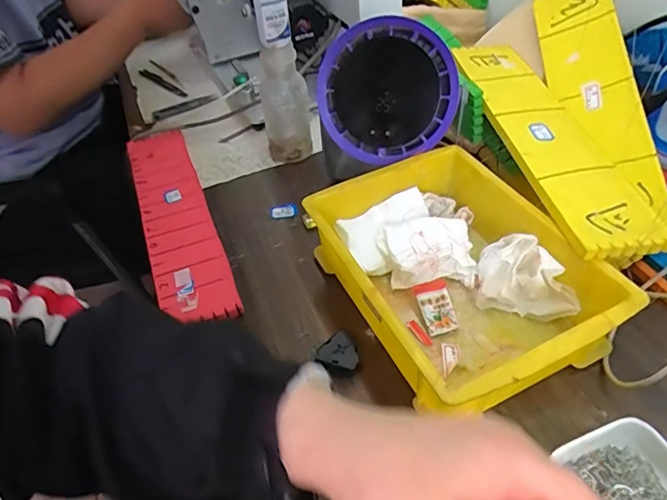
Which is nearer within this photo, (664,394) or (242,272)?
(664,394)

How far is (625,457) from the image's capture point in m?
0.34

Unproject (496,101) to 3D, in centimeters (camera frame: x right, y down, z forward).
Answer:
(17.7, -16.2, 53.4)

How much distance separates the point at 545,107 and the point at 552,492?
1.418 ft

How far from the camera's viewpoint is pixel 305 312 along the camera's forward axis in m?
0.48

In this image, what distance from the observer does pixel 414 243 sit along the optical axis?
1.469 feet

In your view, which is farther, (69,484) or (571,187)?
(571,187)

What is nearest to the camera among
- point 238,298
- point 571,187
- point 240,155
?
point 571,187

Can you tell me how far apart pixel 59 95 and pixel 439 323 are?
74.4cm

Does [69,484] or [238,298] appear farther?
[238,298]

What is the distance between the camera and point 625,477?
32.8 cm

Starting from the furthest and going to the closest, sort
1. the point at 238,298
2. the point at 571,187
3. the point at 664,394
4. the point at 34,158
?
the point at 34,158 > the point at 238,298 > the point at 571,187 > the point at 664,394

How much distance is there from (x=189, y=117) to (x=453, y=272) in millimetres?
478

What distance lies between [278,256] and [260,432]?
299 mm

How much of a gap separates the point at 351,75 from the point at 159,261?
0.28 meters

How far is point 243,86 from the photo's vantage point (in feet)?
2.31

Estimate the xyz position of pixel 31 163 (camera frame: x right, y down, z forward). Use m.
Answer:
(-0.497, -0.142, 0.809)

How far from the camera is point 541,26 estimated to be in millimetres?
595

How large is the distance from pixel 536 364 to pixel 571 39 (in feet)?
1.41

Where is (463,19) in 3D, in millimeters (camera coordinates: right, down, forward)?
(211, -375, 796)

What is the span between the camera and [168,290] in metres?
0.48

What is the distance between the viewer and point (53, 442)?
0.27 m

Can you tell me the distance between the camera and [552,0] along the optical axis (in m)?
0.60
